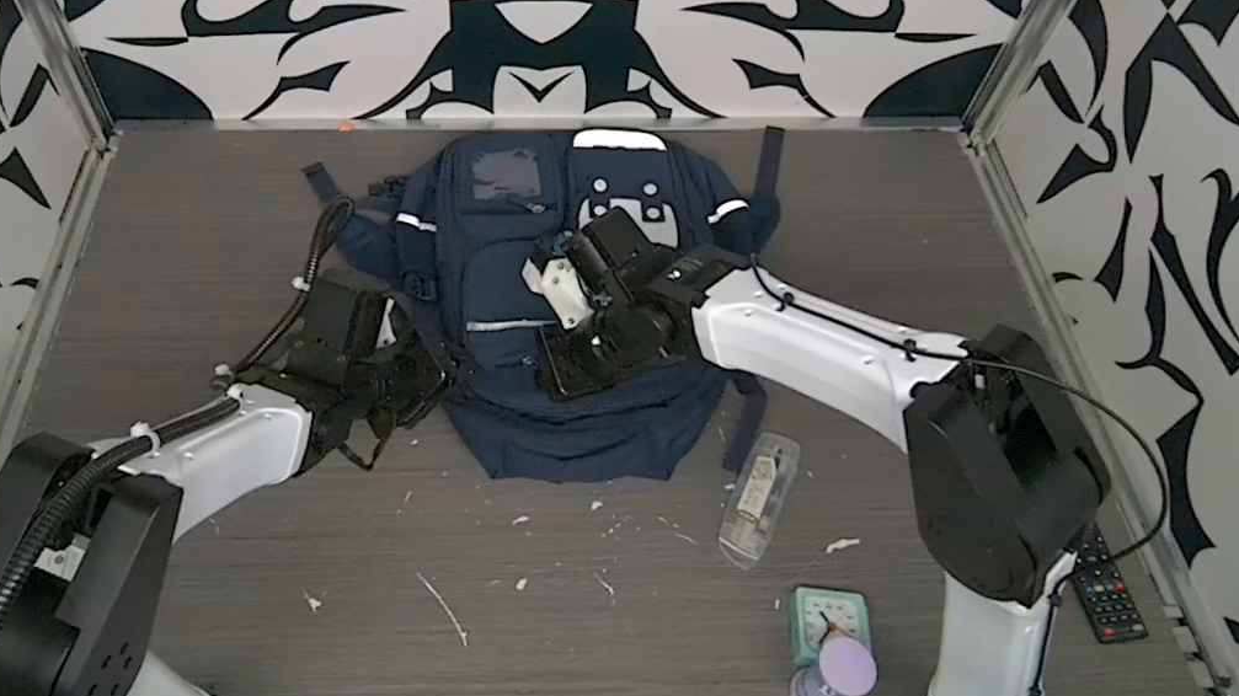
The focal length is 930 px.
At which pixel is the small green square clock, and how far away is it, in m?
(820, 614), 0.828 m
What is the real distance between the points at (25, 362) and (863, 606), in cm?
91.4
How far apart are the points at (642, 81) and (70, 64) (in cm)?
73.6
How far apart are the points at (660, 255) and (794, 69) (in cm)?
59.6
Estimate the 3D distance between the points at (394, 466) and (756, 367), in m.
0.432
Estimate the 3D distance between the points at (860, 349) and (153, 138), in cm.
97.9
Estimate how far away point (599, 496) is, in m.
0.918
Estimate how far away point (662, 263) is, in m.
0.753
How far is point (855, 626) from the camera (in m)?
0.820
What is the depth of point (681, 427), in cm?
90.9
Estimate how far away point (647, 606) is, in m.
0.855
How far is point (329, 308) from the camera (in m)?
0.727
